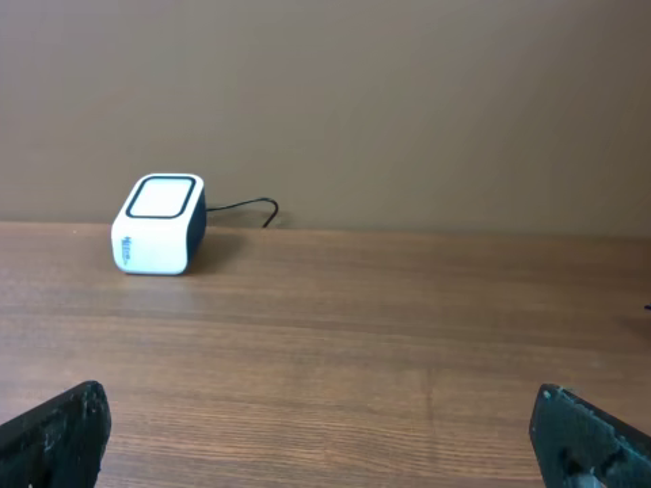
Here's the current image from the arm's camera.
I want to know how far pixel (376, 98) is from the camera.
It's 0.568 meters away.
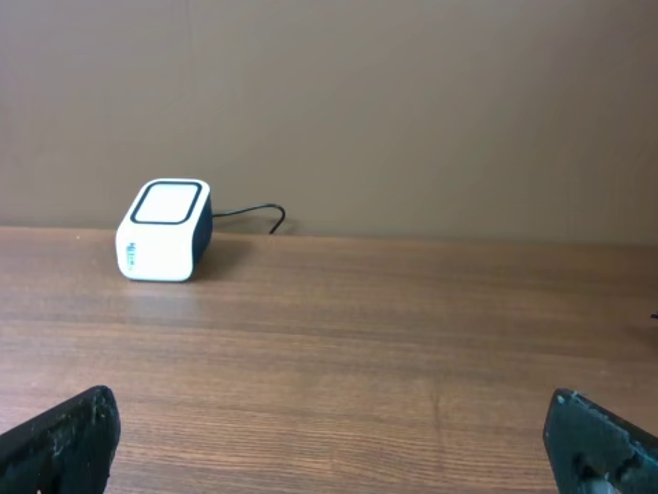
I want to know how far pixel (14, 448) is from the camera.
It's 0.066 meters away.
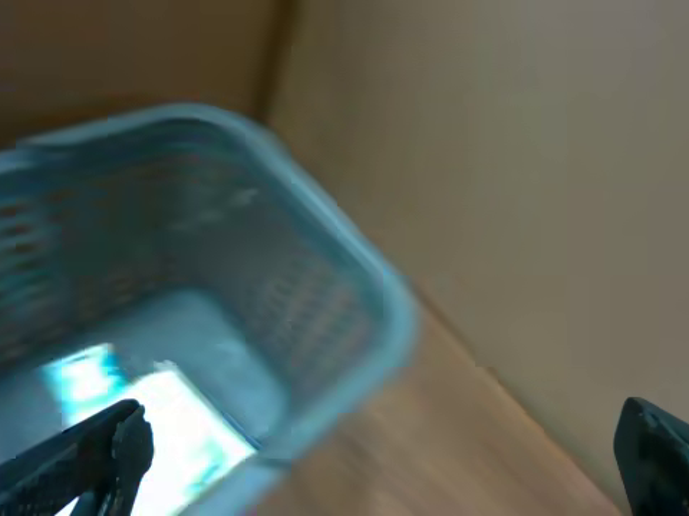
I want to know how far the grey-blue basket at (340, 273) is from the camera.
It's 0.411 meters away.
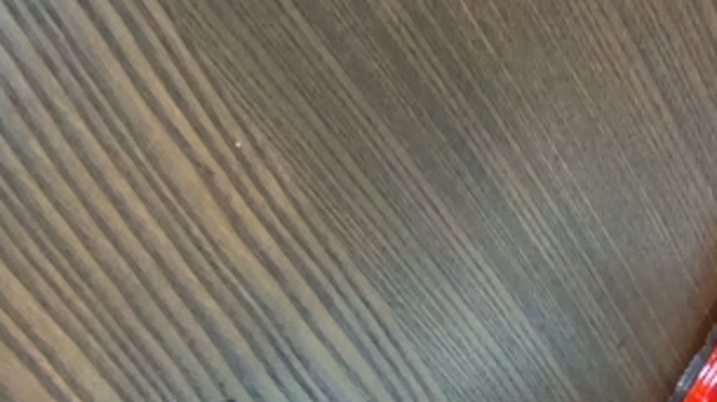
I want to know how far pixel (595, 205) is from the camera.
It's 0.231 meters away.
